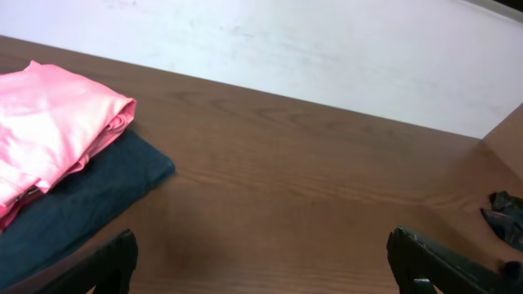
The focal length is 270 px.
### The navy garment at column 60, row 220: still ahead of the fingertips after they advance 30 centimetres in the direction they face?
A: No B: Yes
A

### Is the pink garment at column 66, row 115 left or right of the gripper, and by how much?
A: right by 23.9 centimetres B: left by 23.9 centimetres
B

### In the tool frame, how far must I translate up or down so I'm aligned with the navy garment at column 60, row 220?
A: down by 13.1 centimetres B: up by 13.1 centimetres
A

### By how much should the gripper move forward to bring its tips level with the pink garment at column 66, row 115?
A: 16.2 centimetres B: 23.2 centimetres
B

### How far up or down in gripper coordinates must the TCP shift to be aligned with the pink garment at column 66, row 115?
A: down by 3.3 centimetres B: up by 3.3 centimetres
A

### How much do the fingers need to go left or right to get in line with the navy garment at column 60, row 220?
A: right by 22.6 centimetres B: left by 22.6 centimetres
B

